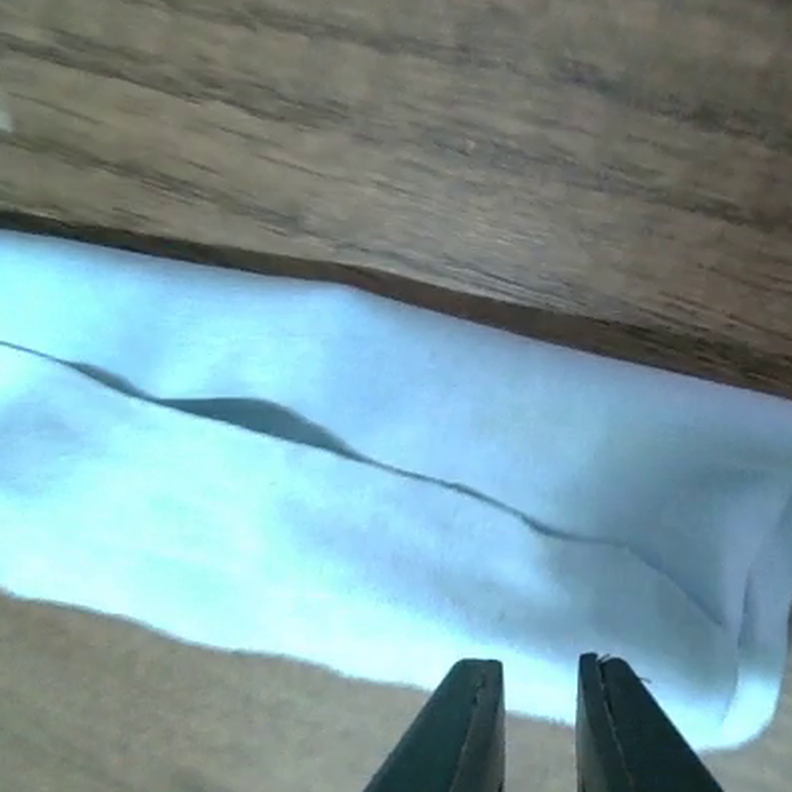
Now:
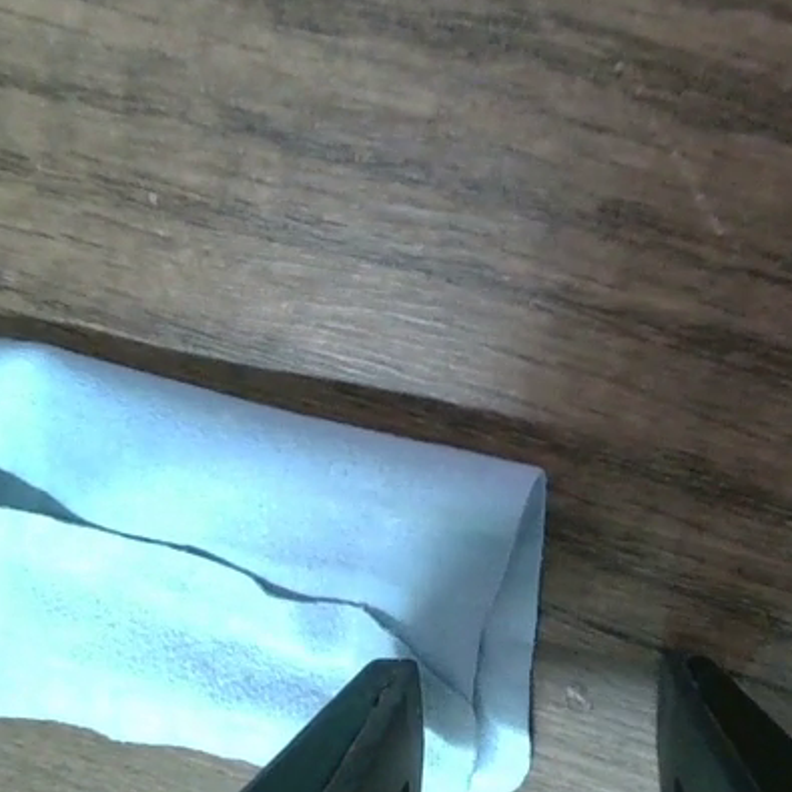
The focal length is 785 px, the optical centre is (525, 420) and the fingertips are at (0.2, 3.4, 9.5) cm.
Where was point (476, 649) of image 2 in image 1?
[743, 589]
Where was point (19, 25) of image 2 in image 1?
out of view
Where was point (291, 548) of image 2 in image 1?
[565, 487]
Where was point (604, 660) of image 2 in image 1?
out of view
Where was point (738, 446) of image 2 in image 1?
out of view
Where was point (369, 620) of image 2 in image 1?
[637, 560]
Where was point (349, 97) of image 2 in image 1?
[685, 49]
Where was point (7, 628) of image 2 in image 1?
[267, 560]
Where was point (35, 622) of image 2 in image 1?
[296, 555]
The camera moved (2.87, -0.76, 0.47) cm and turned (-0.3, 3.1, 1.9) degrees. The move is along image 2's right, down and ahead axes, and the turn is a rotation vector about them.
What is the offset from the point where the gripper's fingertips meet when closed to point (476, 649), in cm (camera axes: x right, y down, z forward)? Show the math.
Same point in image 1: (743, 589)
Lens distortion: small
Without the rotation = (743, 589) rotated by (0.3, -3.1, -1.9) degrees = (703, 576)
Shift in x = 703 - 476 = 227 px
Pixels from centre = 703 - 525 = 178 px
Depth = (focal length · move right - pixels from centre · move ahead) / shift = (785 · 2.87 - 178 · 0.47) / 227 = (2252.95 - 83.66) / 227 = 2169.29 / 227 = 9.6 cm
Right of the camera = (x - centre x) · depth / focal length = (476 - 525) · 9.6 / 785 = -0.6 cm
Down from the camera = (y - centre y) · depth / focal length = (649 - 420) · 9.6 / 785 = 2.8 cm
Offset = (right, down, depth) - fingertips = (-0.6, 2.8, 9.6) - (0.2, 3.4, 9.5) = (-0.8, -0.6, 0.1) cm
Between the fingers? yes
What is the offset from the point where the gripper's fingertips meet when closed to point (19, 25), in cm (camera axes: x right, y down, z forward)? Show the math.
Same point in image 1: out of view, so can't triangulate
Depth ≈ 8.2 cm
Right of the camera = (x - centre x) · depth / focal length = (19 - 525) · 8.2 / 785 = -5.3 cm
Down from the camera = (y - centre y) · depth / focal length = (25 - 420) · 8.2 / 785 = -4.1 cm
Offset = (right, down, depth) - fingertips = (-5.3, -4.1, 8.2) - (0.2, 3.4, 9.5) = (-5.5, -7.5, -1.3) cm
Between the fingers? no
